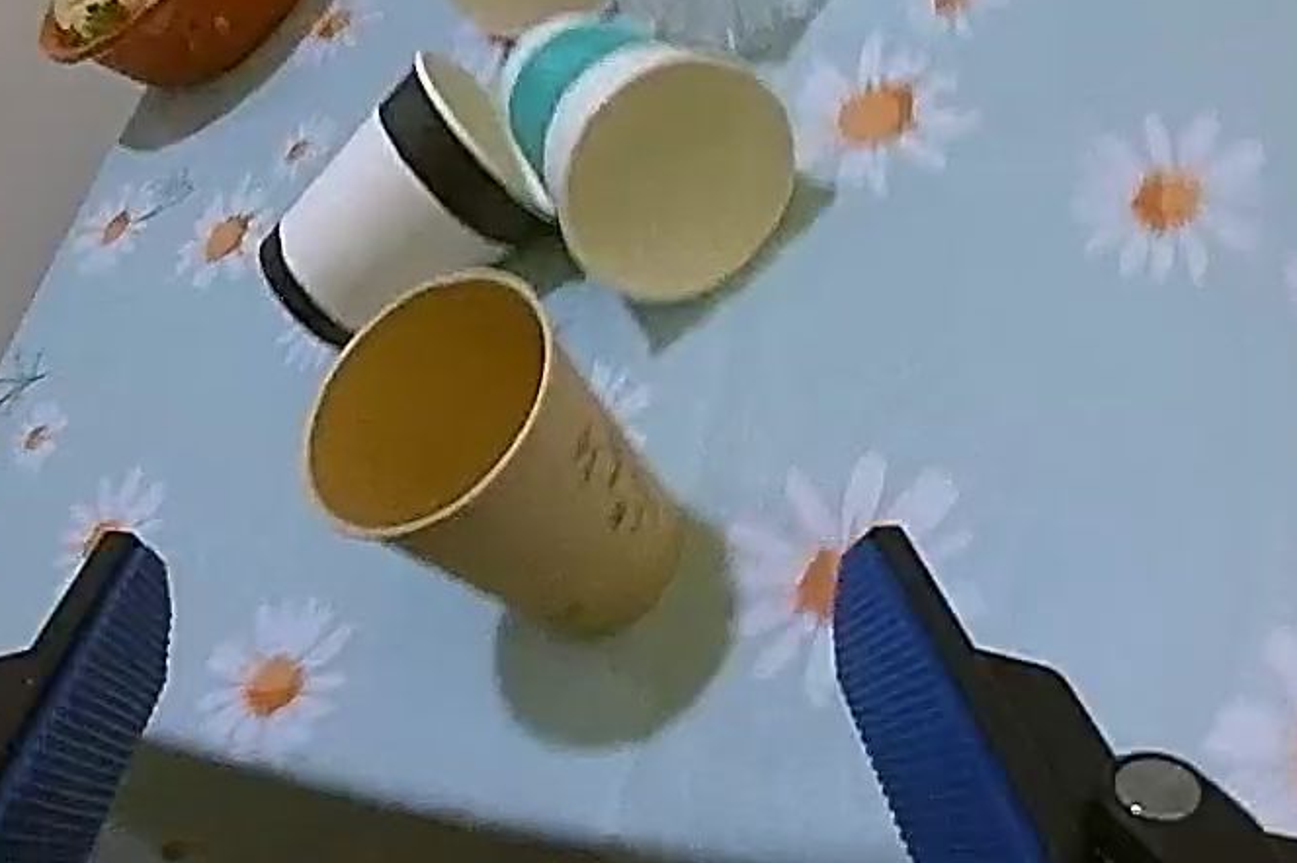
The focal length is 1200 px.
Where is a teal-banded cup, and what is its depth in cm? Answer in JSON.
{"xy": [663, 151], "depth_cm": 33.7}
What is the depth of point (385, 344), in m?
0.302
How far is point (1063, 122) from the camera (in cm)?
32.2
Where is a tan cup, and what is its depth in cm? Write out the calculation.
Location: (458, 442)
Edge pixels: (373, 321), (585, 633)
Size in the image = sqrt((585 - 373)^2 + (633 - 321)^2) = 377 px
True size: about 9.8 cm
Distance from the camera = focal length * true size / size in the image = 1200 * 9.8 / 377 = 31.2 cm
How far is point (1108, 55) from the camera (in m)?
0.325
